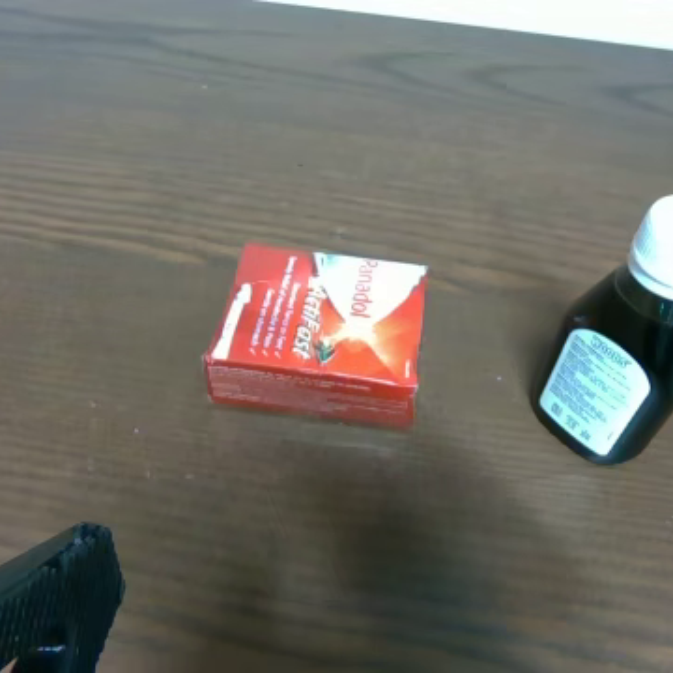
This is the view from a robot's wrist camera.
<question>Would the red box at (315, 352) go between two walls 20 cm apart?</question>
<answer>yes</answer>
<question>Need depth of the red box at (315, 352) from the camera. [cm]</question>
<answer>24.3 cm</answer>
